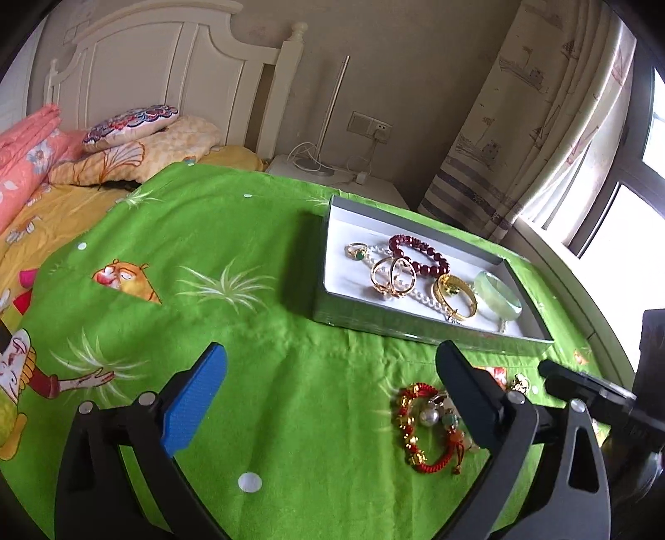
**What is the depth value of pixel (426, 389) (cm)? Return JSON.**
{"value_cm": 16.2}

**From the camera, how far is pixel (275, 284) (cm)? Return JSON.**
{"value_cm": 20.4}

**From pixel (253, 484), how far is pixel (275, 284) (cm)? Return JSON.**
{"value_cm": 14.8}

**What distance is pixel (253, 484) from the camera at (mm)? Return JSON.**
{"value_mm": 93}

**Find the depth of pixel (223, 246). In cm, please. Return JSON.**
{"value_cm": 22.0}

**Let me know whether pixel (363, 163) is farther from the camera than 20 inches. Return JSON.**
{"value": true}

